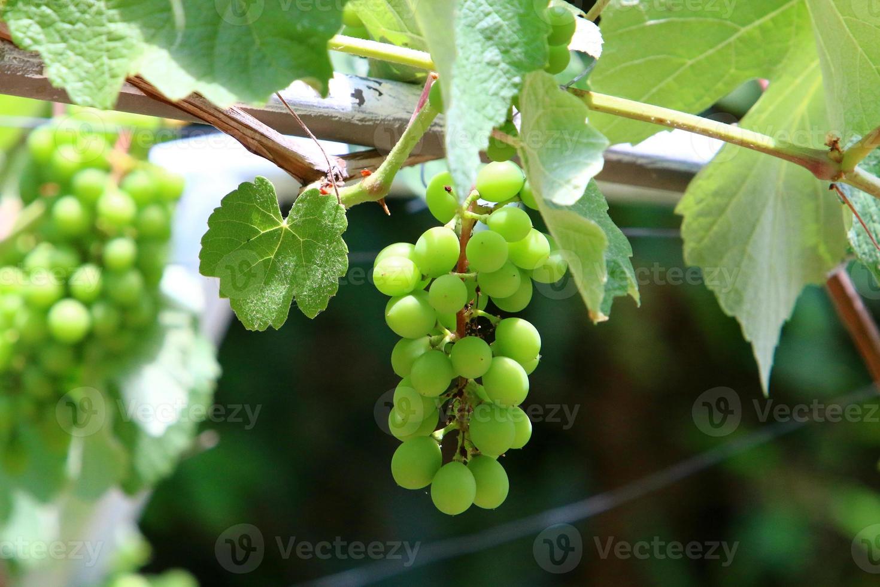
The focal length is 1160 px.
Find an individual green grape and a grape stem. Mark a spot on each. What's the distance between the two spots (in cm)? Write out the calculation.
Individual green grape: at (415, 462), depth ≈ 29.2 cm
Grape stem: at (390, 163), depth ≈ 28.7 cm
Offset in the image plane ≈ 7.5 cm
Depth offset = 29.2 - 28.7 = 0.5 cm
Straight-line distance = √(offset in the image plane² + depth offset²) = √(7.5² + 0.5²) = 7.5 cm
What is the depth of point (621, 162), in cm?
39.7
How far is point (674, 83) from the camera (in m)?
0.373
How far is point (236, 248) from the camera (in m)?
0.308
